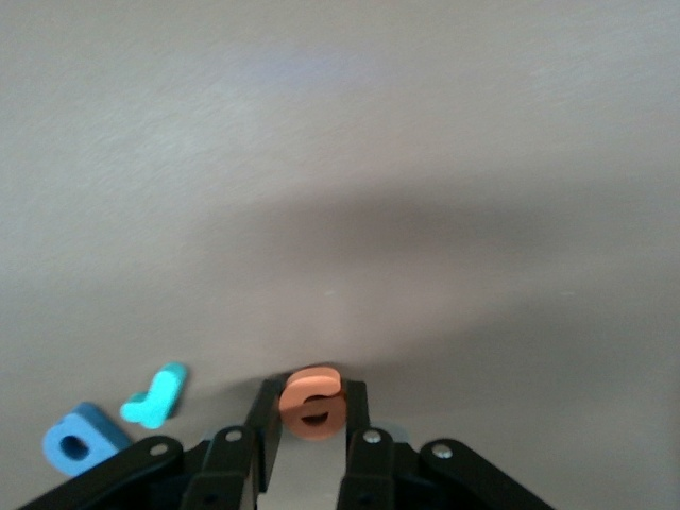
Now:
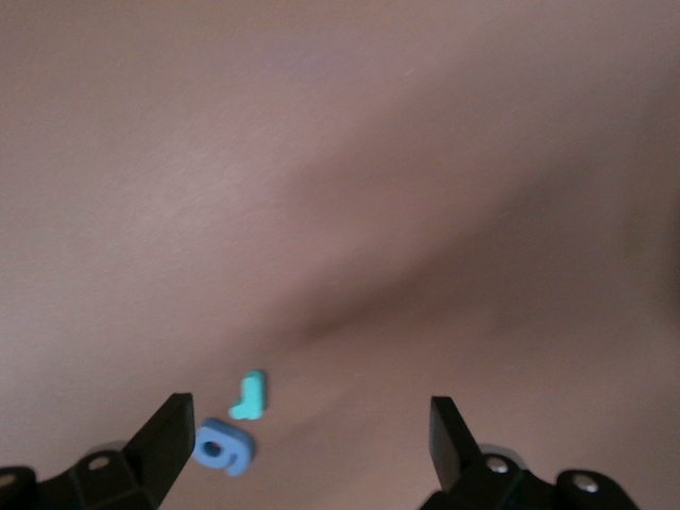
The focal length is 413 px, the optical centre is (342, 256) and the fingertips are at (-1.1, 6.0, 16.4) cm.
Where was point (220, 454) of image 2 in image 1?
[82, 457]
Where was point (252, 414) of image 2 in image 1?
[150, 421]
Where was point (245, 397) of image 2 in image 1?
[152, 395]
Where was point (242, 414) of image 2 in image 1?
[138, 417]
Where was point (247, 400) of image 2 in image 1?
[152, 399]
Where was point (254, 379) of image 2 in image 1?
[172, 376]
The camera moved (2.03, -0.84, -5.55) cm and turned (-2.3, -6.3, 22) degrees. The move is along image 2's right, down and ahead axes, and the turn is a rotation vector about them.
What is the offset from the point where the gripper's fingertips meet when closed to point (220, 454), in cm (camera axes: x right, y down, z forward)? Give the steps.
In image 1: (82, 457)
Lens distortion: small
With the camera's turn undone = (82, 457) rotated by (2.3, 6.3, -22) degrees = (228, 496)
Shift in y = 496 - 454 = 42 px
Pixels from centre = 496 - 256 = 240 px
Depth = (focal length * move down - pixels from centre * move ahead) / shift = (413 * (-0.84) - 240 * (-5.55)) / 42 = (-346.92 - (-1332)) / 42 = 985.08 / 42 = 23.5 cm
Right of the camera = (x - centre x) * depth / focal length = (220 - 342) * 23.5 / 413 = -6.9 cm
Down from the camera = (y - centre y) * depth / focal length = (454 - 256) * 23.5 / 413 = 11.3 cm
Offset = (right, down, depth) - fingertips = (-6.9, 11.3, 23.5) - (-1.1, 6.0, 16.4) = (-5.8, 5.3, 7.1) cm
Would the fingertips close on that exact spot? no
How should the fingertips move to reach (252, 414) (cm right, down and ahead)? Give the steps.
In image 1: (150, 421)
Lens distortion: small
With the camera's turn undone = (150, 421) rotated by (2.3, 6.3, -22) degrees = (272, 445)
Shift in y = 445 - 414 = 31 px
Pixels from centre = 445 - 256 = 189 px
Depth = (focal length * move down - pixels from centre * move ahead) / shift = (413 * (-0.84) - 189 * (-5.55)) / 31 = (-346.92 - (-1048.95)) / 31 = 702.03 / 31 = 22.6 cm
Right of the camera = (x - centre x) * depth / focal length = (252 - 342) * 22.6 / 413 = -4.9 cm
Down from the camera = (y - centre y) * depth / focal length = (414 - 256) * 22.6 / 413 = 8.6 cm
Offset = (right, down, depth) - fingertips = (-4.9, 8.6, 22.6) - (-1.1, 6.0, 16.4) = (-3.8, 2.6, 6.2) cm
Would the fingertips close on that exact spot? no
